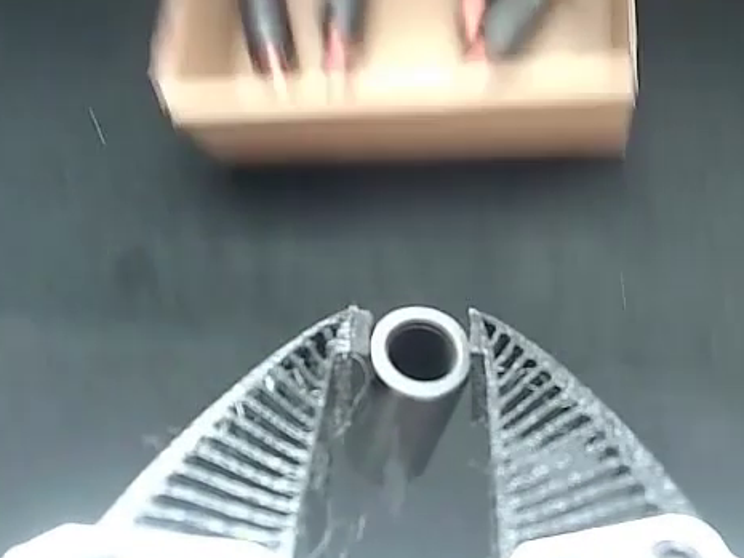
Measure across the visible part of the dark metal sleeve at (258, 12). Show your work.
True size ≈ 1.8 cm
Opposite edges: (240, 17), (287, 7)
Size in the image = √((287 - 240)² + (17 - 7)²) = 48 px
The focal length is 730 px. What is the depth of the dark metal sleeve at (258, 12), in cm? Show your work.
Distance from the camera = focal length × true size / size in the image = 730 × 1.8 / 48 = 27.4 cm
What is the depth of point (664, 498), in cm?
8.7
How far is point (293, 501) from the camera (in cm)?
8.6
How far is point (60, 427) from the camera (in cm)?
26.0
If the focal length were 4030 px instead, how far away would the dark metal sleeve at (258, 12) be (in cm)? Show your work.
Distance from the camera = focal length × true size / size in the image = 4030 × 1.8 / 48 = 151.1 cm
